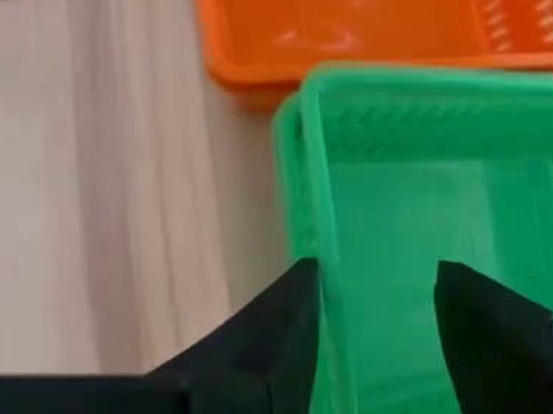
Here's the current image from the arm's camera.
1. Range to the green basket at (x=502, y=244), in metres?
0.214 m
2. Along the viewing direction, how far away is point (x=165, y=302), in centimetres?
32.6 cm
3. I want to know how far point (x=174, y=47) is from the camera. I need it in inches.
13.8 in
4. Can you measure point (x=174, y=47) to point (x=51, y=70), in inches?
3.2 in
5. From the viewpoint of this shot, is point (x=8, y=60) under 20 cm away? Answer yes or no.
No
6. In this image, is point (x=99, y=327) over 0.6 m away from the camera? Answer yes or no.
No
